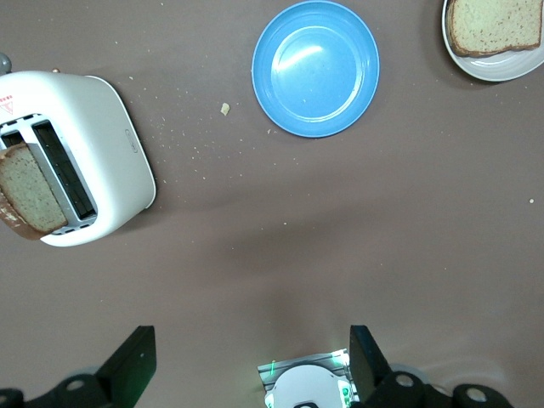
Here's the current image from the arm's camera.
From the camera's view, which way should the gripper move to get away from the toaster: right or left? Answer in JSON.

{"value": "right"}

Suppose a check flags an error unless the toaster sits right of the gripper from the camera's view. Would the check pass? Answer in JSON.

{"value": "no"}

